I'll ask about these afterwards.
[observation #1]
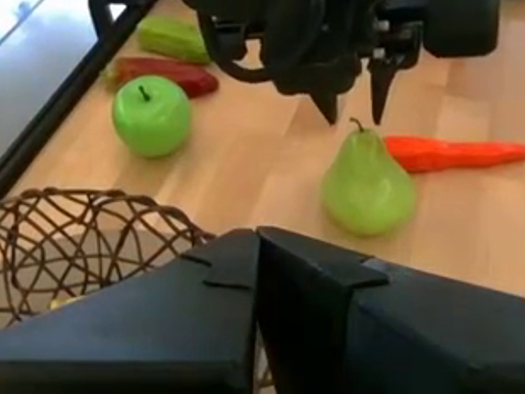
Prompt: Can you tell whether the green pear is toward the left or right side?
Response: right

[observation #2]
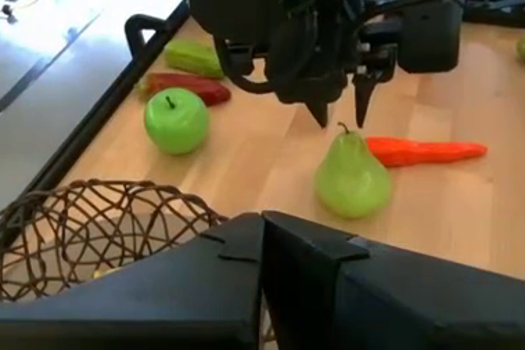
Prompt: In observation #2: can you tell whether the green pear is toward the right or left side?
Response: right

